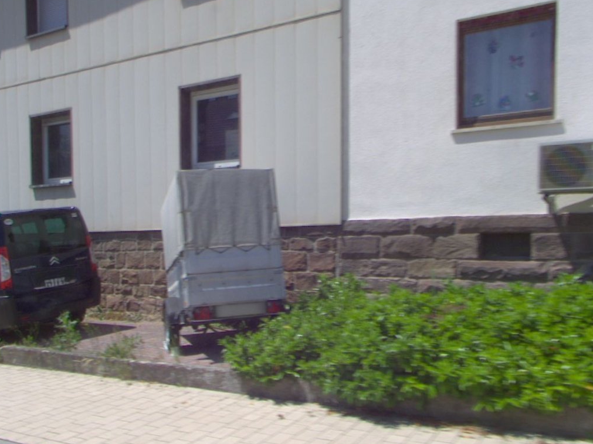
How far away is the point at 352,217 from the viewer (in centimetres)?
816

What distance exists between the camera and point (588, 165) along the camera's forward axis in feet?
21.6

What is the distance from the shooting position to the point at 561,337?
15.2 ft

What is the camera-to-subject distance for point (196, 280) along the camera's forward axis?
20.9 ft

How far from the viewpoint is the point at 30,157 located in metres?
11.3

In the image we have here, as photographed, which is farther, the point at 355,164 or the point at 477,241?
the point at 355,164

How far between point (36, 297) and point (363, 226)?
4.80 m

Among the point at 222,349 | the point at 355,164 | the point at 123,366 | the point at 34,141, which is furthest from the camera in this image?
the point at 34,141

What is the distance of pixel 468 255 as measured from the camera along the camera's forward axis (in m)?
7.34

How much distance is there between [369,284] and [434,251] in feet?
3.22

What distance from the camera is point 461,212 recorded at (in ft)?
24.5

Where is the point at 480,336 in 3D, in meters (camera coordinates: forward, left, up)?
(4.69, -1.48, -0.90)

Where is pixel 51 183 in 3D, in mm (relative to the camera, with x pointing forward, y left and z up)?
(11441, 4939, 738)

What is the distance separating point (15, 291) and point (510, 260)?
6616 mm

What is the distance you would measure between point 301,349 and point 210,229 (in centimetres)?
185

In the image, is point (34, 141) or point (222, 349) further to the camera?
point (34, 141)

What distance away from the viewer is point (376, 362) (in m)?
4.75

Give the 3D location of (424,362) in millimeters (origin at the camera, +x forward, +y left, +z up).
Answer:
(4631, -1031, -1093)

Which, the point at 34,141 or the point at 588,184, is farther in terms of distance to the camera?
the point at 34,141

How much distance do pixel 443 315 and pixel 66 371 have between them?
4443 mm

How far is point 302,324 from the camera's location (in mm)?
6143

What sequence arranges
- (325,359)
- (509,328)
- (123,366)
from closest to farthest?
(509,328), (325,359), (123,366)

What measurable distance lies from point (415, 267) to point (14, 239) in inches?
217
